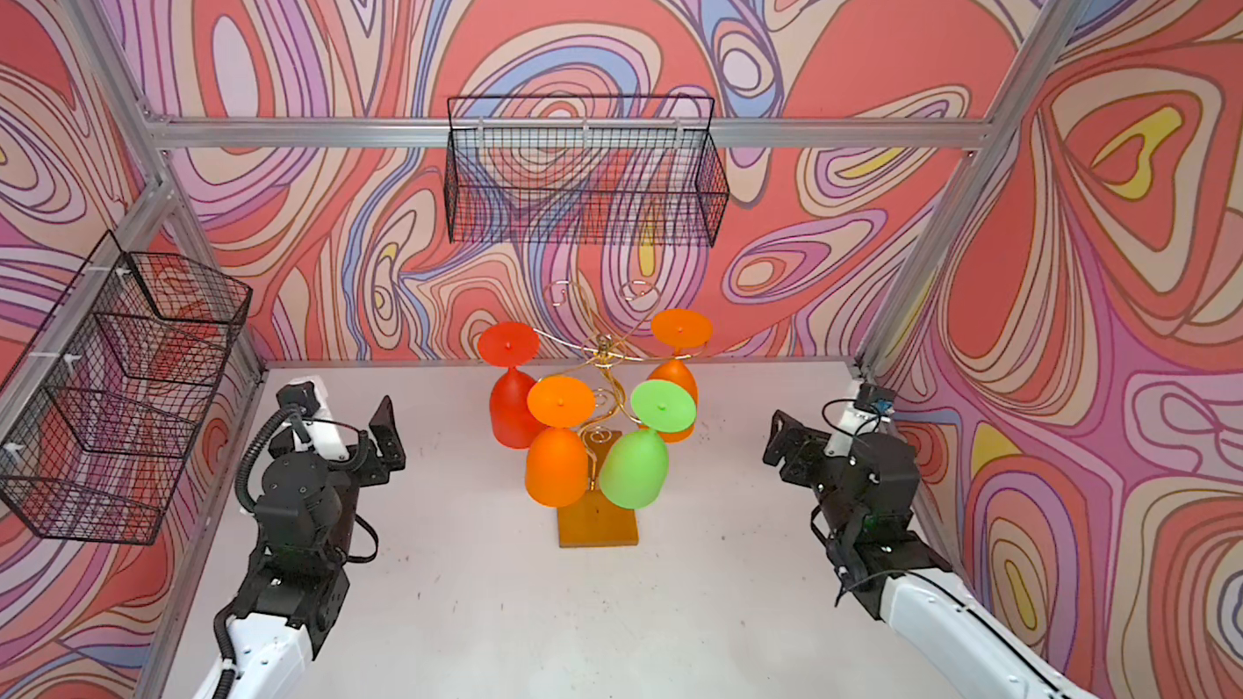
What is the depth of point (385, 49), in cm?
87.0
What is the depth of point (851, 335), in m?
1.267
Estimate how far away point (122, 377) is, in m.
0.836
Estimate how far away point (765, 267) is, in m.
1.138
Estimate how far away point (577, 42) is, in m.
0.868
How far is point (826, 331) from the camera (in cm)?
125.1
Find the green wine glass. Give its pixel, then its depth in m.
(634, 464), 0.804 m
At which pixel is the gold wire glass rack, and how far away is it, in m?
(592, 522), 1.001 m
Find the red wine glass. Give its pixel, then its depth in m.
(512, 343), 0.787 m
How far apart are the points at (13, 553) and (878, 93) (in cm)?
124.1
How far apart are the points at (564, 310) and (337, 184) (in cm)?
44.3
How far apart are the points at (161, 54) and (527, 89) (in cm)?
48.9
